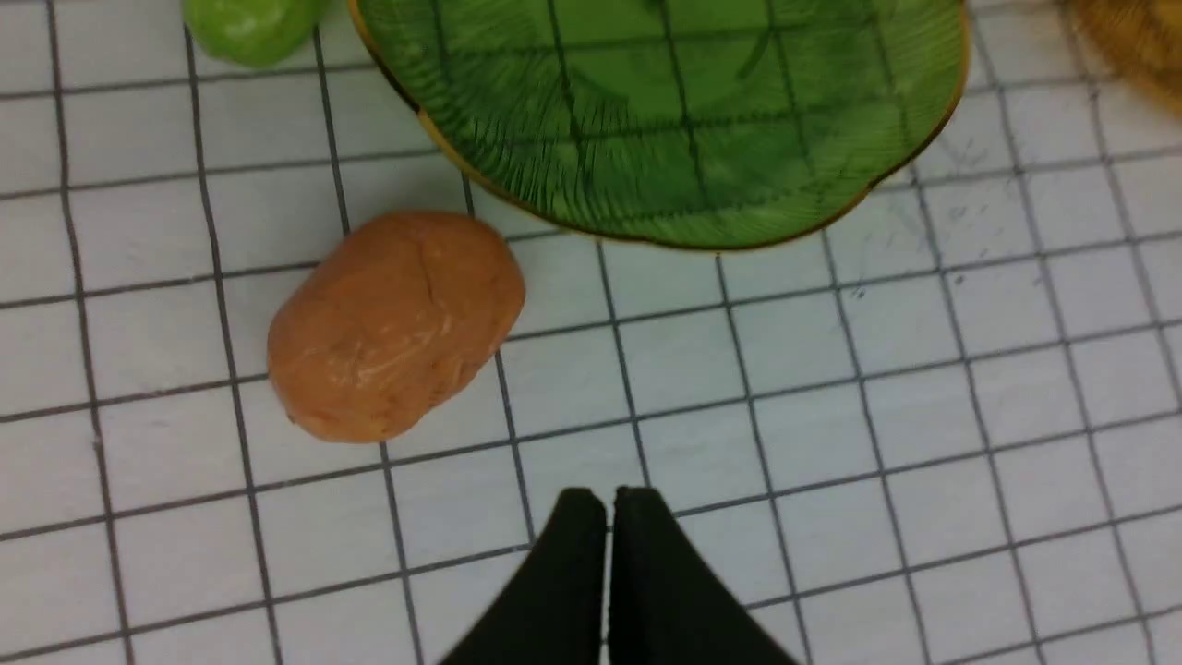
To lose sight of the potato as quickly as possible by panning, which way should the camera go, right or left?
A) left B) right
B)
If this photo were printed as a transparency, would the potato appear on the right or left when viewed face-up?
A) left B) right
A)
